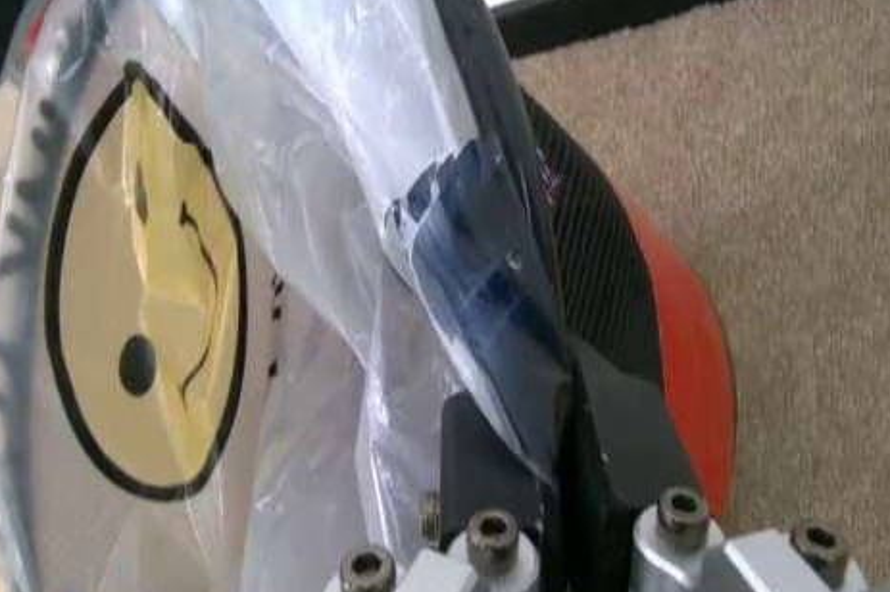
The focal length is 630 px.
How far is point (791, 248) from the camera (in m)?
0.417
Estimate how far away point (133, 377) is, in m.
0.212
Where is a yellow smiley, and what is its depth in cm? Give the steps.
Location: (143, 314)
Edge pixels: (47, 282), (245, 282)
Size in the image = 245 - 47 = 198 px
Real size: about 6.4 cm
Depth = focal length * real size / size in the image = 630 * 6.4 / 198 = 20.4 cm
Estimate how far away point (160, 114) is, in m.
0.200
